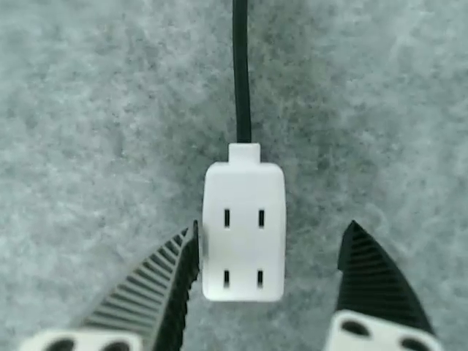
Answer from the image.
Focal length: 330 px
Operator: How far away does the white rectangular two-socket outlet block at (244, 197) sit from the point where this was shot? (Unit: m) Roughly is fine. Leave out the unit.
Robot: 0.11
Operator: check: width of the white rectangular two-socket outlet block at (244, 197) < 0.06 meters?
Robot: Yep.
